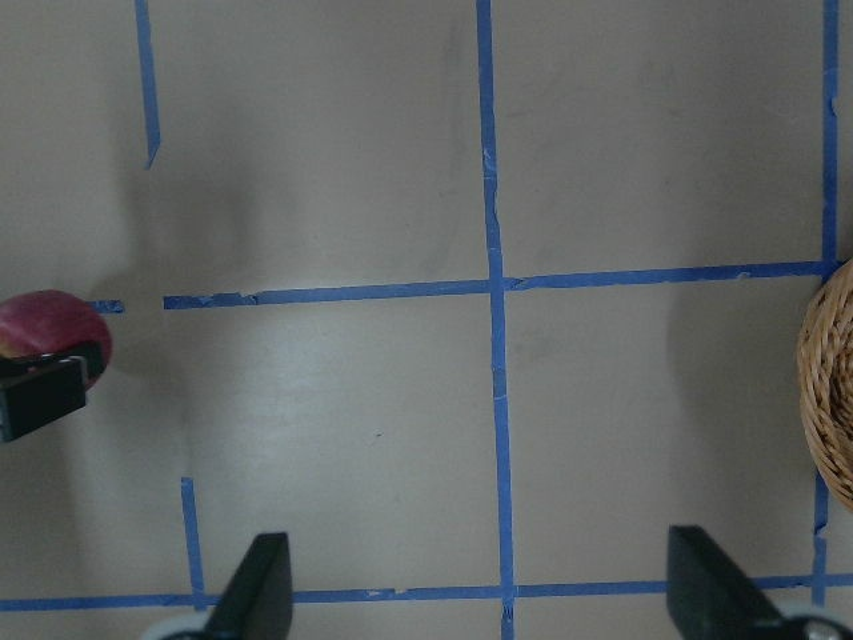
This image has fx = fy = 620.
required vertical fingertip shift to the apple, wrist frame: up: 3 cm
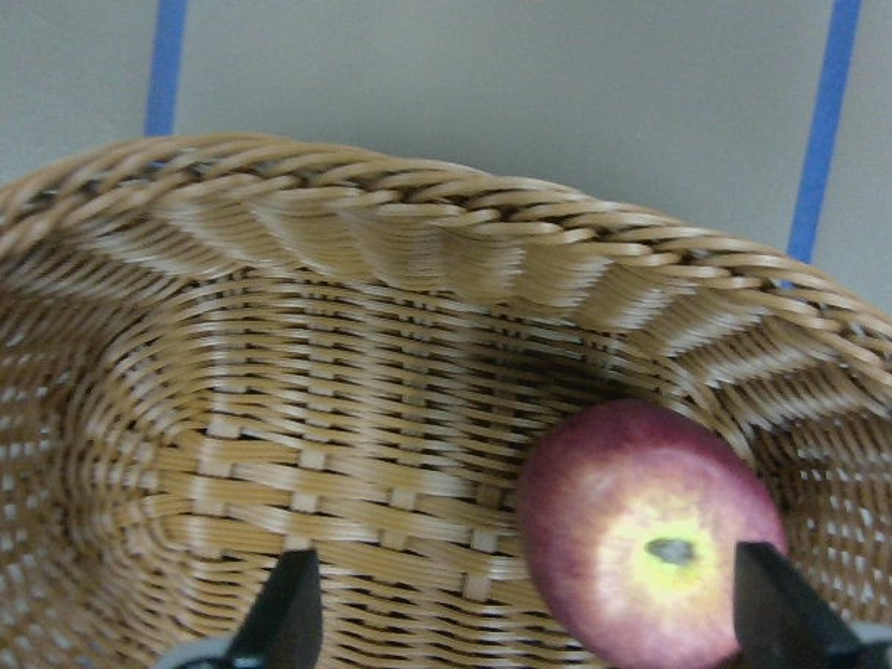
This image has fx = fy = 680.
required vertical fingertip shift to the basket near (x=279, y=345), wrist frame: up: 4 cm
